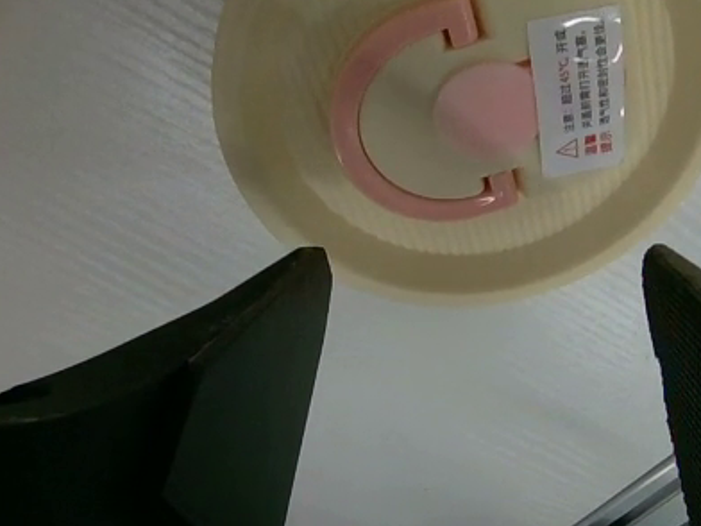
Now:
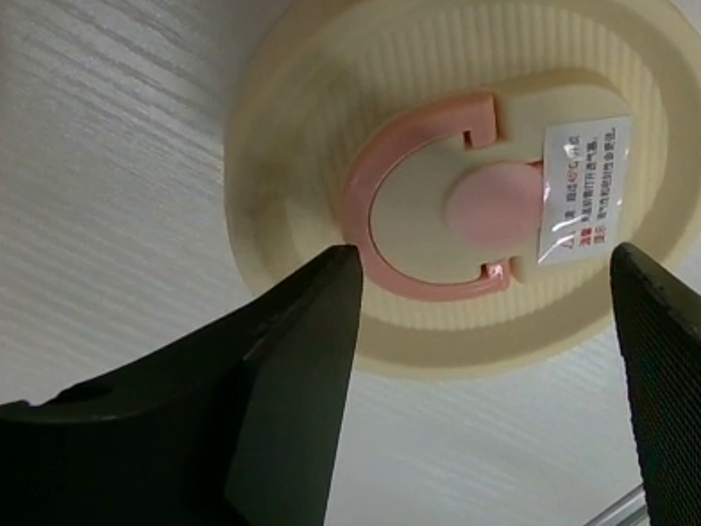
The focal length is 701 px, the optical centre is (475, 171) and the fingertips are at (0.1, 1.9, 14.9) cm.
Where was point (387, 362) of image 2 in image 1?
[395, 286]
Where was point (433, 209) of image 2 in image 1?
[422, 115]
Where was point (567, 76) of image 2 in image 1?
out of view
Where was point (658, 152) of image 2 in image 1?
[663, 55]
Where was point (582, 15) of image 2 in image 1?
out of view
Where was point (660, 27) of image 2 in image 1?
out of view
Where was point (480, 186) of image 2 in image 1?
[467, 90]
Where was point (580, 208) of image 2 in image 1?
[578, 111]
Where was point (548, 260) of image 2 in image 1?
[553, 171]
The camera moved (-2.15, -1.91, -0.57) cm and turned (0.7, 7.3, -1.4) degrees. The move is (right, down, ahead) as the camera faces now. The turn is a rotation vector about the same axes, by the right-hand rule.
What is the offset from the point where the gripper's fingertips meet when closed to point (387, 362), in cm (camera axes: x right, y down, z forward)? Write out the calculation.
Same point in image 1: (395, 286)
Lens distortion: small
Without the rotation = (395, 286) rotated by (-0.7, -7.3, 1.4) degrees = (299, 294)
Parallax in x = 299 − 387 = -88 px
Pixels from centre = 299 − 475 = -176 px
Depth = (focal length × move right − pixels from centre × move ahead) / parallax = (701 × (-2.15) − (-176) × (-0.57)) / (-88) = (-1507.15 − 100.32) / (-88) = -1607.47 / (-88) = 18.3 cm
Right of the camera = (x − centre x) × depth / focal length = (387 − 475) × 18.3 / 701 = -2.3 cm
Down from the camera = (y − centre y) × depth / focal length = (362 − 171) × 18.3 / 701 = 5.0 cm
Offset = (right, down, depth) − fingertips = (-2.3, 5.0, 18.3) − (0.1, 1.9, 14.9) = (-2.4, 3.1, 3.4) cm
Between the fingers? no
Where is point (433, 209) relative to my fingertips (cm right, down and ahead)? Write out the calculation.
Same point in image 1: (422, 115)
Lens distortion: small
Without the rotation = (422, 115) rotated by (-0.7, -7.3, 1.4) degrees = (332, 120)
Parallax in x = 332 − 433 = -101 px
Pixels from centre = 332 − 475 = -143 px
Depth = (focal length × move right − pixels from centre × move ahead) / parallax = (701 × (-2.15) − (-143) × (-0.57)) / (-101) = (-1507.15 − 81.51) / (-101) = -1588.66 / (-101) = 15.7 cm
Right of the camera = (x − centre x) × depth / focal length = (433 − 475) × 15.7 / 701 = -0.9 cm
Down from the camera = (y − centre y) × depth / focal length = (209 − 171) × 15.7 / 701 = 0.9 cm
Offset = (right, down, depth) − fingertips = (-0.9, 0.9, 15.7) − (0.1, 1.9, 14.9) = (-1.0, -1.0, 0.8) cm
Between the fingers? maybe
